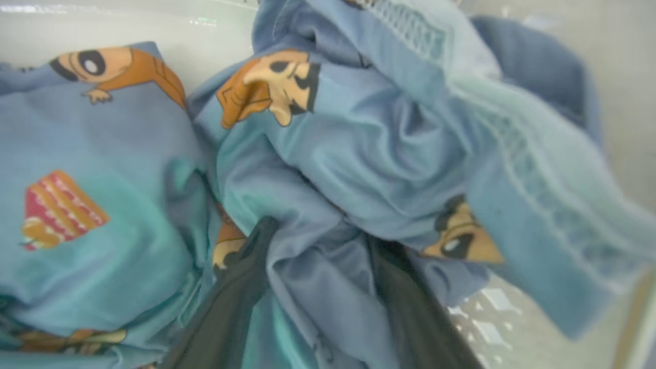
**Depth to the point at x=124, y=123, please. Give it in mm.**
98 millimetres.

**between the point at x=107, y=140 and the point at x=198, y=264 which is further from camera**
The point at x=198, y=264.

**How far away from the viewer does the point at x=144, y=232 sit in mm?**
96 millimetres.

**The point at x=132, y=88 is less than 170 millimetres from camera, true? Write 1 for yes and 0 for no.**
1

